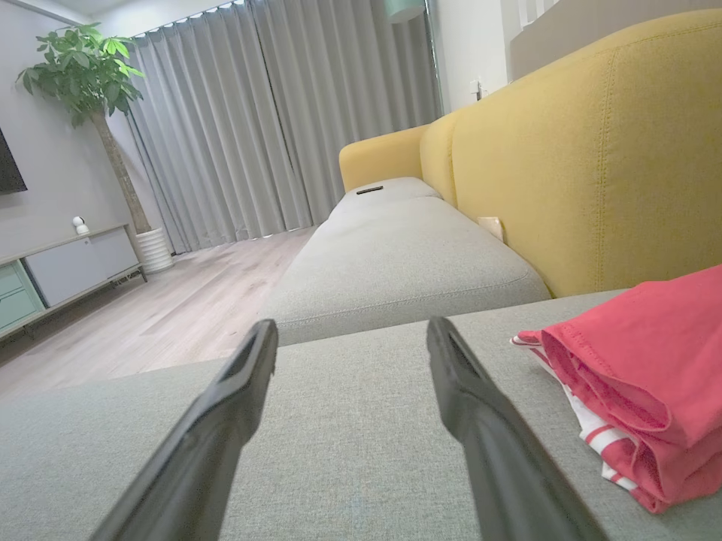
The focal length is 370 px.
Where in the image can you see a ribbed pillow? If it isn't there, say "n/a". n/a
Point to a red garment, then give the depth in metres. If it isn't there, say "n/a". [677, 345], 0.22 m
